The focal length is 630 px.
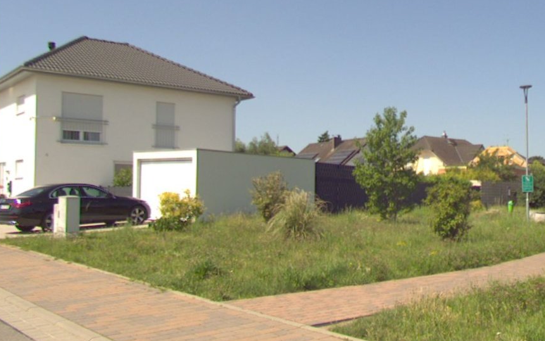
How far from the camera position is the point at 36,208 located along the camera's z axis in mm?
19737

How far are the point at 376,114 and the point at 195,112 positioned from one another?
9.86 m

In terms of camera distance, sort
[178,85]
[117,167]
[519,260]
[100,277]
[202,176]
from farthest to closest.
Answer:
[117,167] > [178,85] > [202,176] > [519,260] > [100,277]

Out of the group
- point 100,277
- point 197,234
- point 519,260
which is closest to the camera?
point 100,277

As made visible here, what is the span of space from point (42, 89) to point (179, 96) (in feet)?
19.0

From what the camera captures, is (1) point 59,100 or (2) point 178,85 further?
(2) point 178,85

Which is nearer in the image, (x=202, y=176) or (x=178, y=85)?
(x=202, y=176)

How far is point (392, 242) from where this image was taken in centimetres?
1498

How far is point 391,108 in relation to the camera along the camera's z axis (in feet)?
76.1

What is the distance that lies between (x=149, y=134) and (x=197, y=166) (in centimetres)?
730

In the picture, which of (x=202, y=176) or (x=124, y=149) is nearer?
(x=202, y=176)

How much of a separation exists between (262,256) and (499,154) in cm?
5518

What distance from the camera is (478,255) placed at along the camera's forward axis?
1129 centimetres

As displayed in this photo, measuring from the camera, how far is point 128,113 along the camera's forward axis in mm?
28602

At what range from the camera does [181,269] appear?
422 inches

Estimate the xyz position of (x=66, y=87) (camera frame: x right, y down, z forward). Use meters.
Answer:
(-8.22, -3.27, 27.24)

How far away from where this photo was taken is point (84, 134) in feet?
91.2

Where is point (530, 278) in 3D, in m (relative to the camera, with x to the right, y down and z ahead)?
(3.96, 1.62, 9.25)

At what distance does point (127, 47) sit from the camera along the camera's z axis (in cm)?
3399

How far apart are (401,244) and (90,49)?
861 inches

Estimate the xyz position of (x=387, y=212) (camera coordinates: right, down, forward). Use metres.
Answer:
(4.36, 1.55, 23.40)

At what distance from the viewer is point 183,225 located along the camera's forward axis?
59.5 feet

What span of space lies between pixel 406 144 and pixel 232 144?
10.6m
